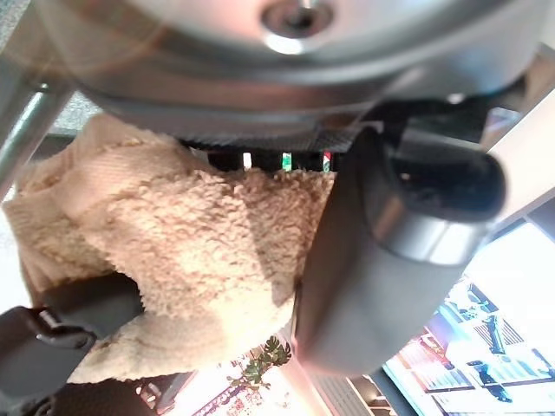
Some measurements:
Question: I'm checking: the spot at <400, 87> further than 8.2 cm from the camera? Write 1 for yes and 0 for no.
Answer: 0

Question: I'm checking: the spot at <102, 118> further than 6 cm from the camera? Write 1 for yes and 0 for no.
Answer: 1

Question: I'm checking: the spot at <114, 346> further than 7.7 cm from the camera? Write 1 for yes and 0 for no.
Answer: 1

Question: I'm checking: the spot at <383, 111> further than 10 cm from the camera? Write 1 for yes and 0 for no.
Answer: 0

Question: I'm checking: the spot at <45, 310> further than 5 cm from the camera? Write 1 for yes and 0 for no.
Answer: 1

Question: I'm checking: the spot at <324, 309> further than 6.6 cm from the camera? Write 1 for yes and 0 for no.
Answer: 1

